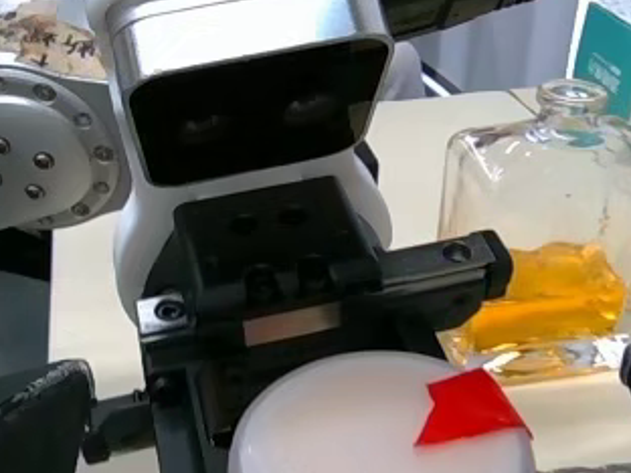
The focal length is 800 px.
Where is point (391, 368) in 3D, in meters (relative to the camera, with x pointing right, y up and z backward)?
(0.010, -0.017, -0.100)

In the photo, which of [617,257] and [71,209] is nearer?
[71,209]

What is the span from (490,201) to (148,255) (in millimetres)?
240

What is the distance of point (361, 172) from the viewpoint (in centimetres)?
16.6

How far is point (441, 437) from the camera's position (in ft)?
0.297

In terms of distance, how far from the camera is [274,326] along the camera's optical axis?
14.5 centimetres

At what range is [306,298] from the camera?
0.144 metres

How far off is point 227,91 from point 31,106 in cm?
11.8

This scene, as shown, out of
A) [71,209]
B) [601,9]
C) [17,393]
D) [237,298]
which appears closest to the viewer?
[17,393]

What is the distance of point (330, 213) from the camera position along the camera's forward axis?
0.507 ft

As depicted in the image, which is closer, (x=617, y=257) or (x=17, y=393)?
(x=17, y=393)

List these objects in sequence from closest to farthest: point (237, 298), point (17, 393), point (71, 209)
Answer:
point (17, 393)
point (237, 298)
point (71, 209)

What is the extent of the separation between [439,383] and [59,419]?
0.046m

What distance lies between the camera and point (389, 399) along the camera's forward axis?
0.096 meters

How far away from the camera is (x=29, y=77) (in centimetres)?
21.3

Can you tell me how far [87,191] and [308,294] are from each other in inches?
4.37

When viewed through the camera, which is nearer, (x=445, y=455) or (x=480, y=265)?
(x=445, y=455)

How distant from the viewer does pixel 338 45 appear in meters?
0.111

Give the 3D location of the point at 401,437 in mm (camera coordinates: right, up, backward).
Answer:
(10, -23, -91)

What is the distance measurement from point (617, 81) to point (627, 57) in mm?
21

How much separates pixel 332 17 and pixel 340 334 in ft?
0.205

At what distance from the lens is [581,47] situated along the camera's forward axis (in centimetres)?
68.7

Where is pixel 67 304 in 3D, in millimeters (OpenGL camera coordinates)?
(-144, -39, -453)
